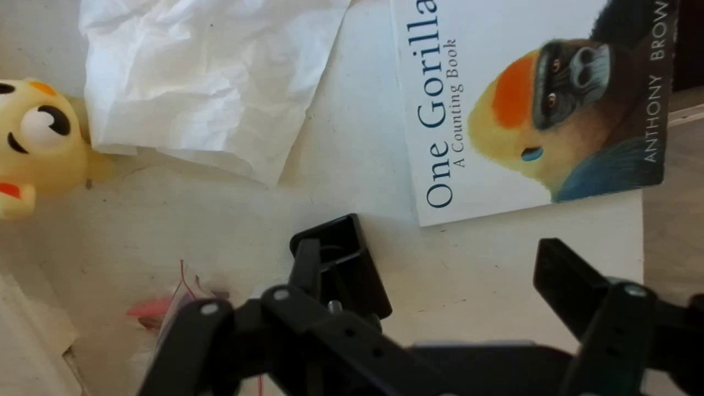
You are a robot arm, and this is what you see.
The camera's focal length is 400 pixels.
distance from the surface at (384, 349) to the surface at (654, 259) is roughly 98.7 centimeters
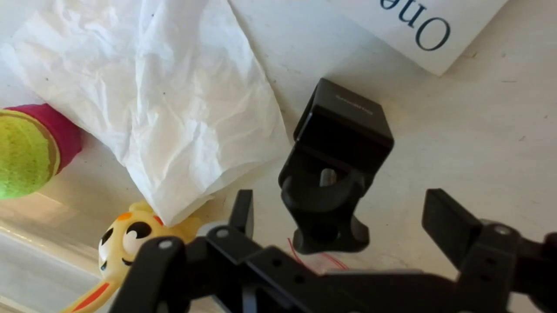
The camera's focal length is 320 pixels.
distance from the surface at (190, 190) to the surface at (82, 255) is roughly 12.5 centimeters
